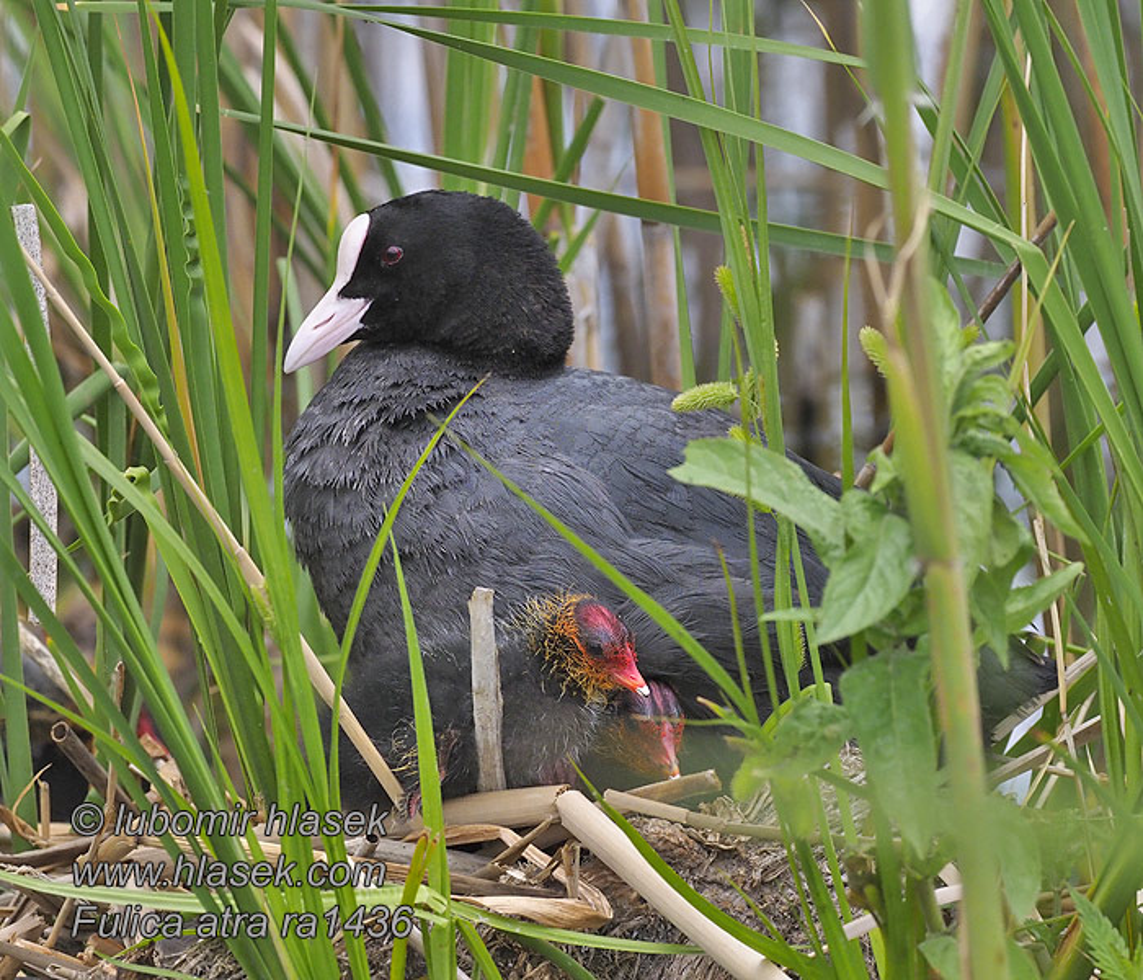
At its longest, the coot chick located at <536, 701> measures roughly 10.0 cm.
